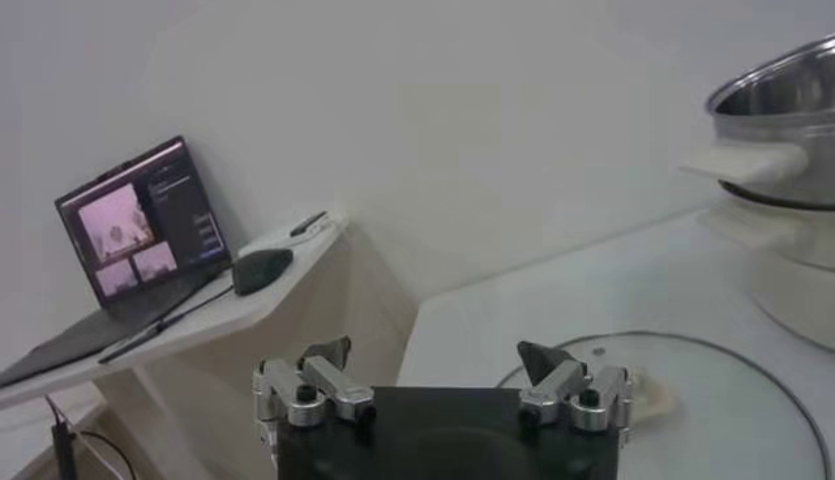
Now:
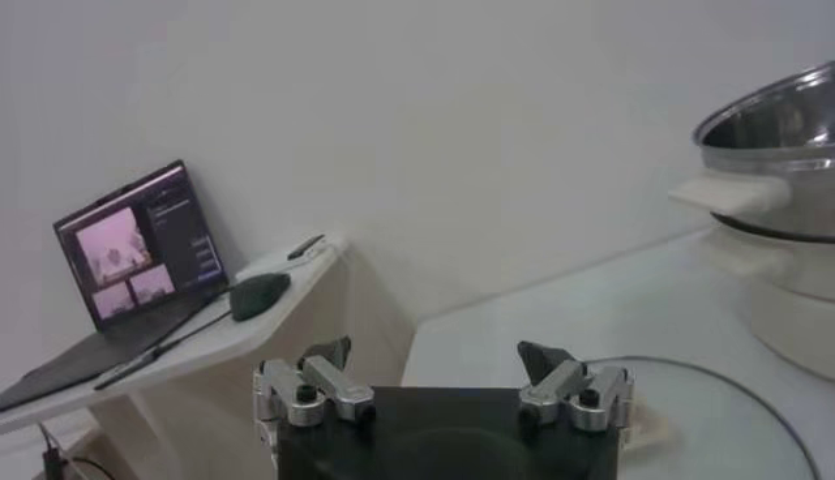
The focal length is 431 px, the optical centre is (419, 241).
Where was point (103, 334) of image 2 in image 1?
[107, 310]
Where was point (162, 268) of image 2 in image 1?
[164, 245]
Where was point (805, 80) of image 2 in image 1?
[827, 46]
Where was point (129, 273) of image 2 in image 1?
[132, 250]
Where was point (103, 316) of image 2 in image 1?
[107, 293]
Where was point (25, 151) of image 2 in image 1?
[23, 127]
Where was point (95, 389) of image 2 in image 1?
[100, 362]
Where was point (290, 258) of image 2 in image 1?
[292, 235]
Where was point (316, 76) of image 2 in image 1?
[317, 48]
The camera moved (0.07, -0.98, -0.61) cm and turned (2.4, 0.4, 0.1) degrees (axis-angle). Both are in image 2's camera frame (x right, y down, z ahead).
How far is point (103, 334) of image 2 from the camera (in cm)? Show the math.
In image 1: (107, 310)
Lens distortion: small
Without the rotation = (107, 310) rotated by (-2.4, -0.4, -0.1) degrees = (100, 330)
Parallax in y = 330 − 334 = -4 px, too small to triangulate
Depth by eye ≈ 83.7 cm
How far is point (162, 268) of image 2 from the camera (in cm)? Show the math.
In image 1: (164, 245)
Lens distortion: small
Without the rotation = (164, 245) rotated by (-2.4, -0.4, -0.1) degrees = (160, 264)
Parallax in y = 264 − 268 = -4 px, too small to triangulate
Depth by eye ≈ 83.9 cm
